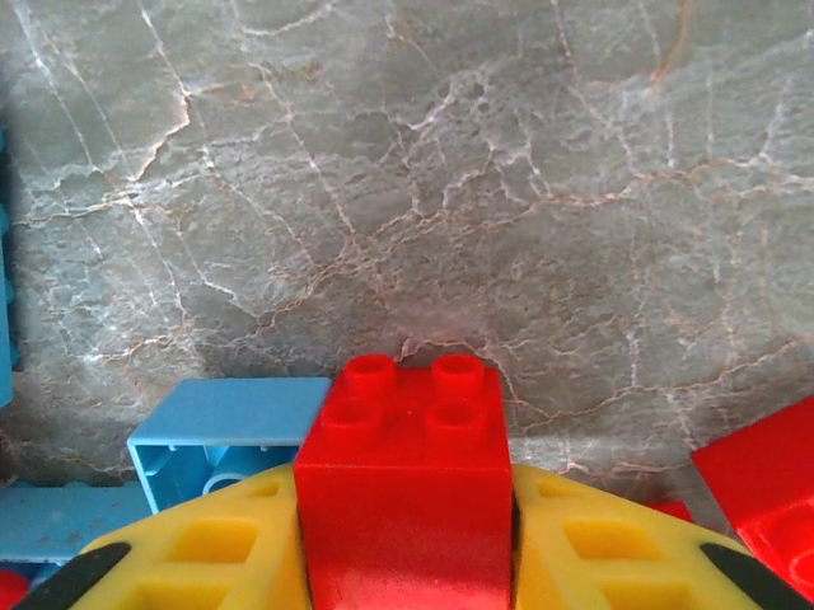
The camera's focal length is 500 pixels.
If a robot asked for the item further right, in the camera's view, chose wrongly, which did it take, the red lego near x=402, y=467 or the blue brick near x=216, y=432?
A) the blue brick B) the red lego
A)
If someone said the red lego near x=402, y=467 is to the right of the blue brick near x=216, y=432 in this photo, would they be wrong?
A) yes B) no
B)
